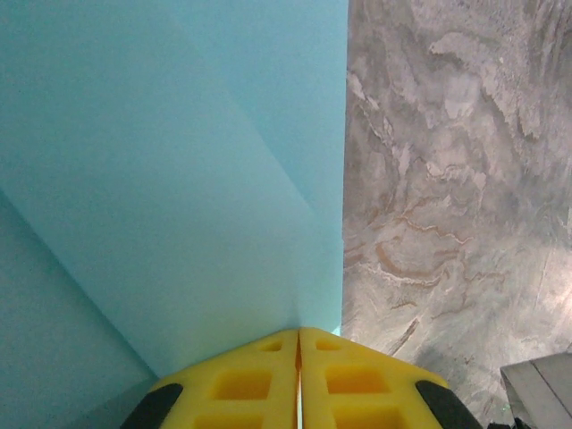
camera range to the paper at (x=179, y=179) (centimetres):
6.2
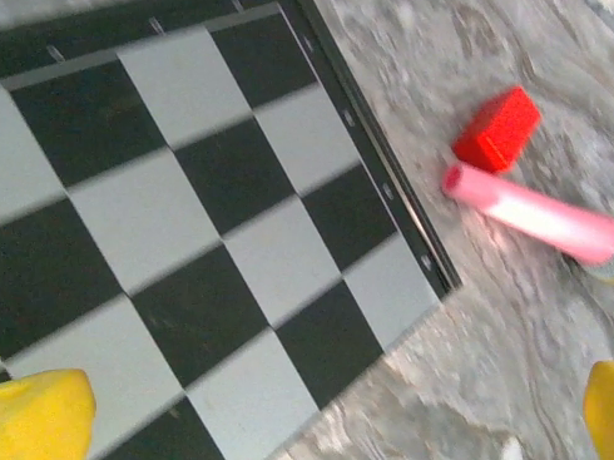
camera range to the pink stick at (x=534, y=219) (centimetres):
31.1
